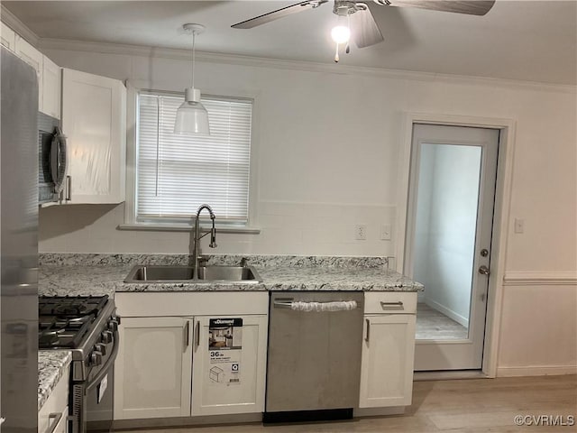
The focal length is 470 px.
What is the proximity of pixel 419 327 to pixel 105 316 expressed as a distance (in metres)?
2.35

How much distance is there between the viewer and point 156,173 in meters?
3.15

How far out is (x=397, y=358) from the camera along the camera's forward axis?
115 inches

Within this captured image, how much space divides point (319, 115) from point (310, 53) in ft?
1.45

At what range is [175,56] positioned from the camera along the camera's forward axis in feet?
10.1

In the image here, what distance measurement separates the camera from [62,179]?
219cm

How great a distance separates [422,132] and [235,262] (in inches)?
65.5

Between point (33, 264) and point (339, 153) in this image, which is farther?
point (339, 153)

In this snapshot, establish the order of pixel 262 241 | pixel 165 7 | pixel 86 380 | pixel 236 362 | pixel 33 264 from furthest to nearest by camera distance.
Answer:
pixel 262 241
pixel 236 362
pixel 165 7
pixel 86 380
pixel 33 264

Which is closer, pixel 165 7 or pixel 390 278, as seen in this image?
pixel 165 7

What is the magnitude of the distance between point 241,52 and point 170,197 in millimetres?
1063

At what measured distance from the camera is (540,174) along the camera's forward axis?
3.61m

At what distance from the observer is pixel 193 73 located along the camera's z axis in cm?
311

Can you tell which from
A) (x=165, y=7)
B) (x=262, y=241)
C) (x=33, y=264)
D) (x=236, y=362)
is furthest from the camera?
(x=262, y=241)

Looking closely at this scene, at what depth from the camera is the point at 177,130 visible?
2598 mm

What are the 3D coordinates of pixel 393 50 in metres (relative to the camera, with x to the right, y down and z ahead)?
(0.64, -1.01, 2.85)

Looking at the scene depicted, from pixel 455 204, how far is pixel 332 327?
1532 mm

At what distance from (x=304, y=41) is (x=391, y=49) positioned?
536 millimetres

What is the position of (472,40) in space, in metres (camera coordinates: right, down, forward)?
(1.02, -0.98, 2.60)

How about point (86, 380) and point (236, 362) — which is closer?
point (86, 380)

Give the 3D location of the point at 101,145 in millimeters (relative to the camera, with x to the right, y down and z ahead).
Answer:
(-1081, -409, 2715)

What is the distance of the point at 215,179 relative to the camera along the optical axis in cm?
323

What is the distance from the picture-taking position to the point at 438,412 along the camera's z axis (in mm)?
3090
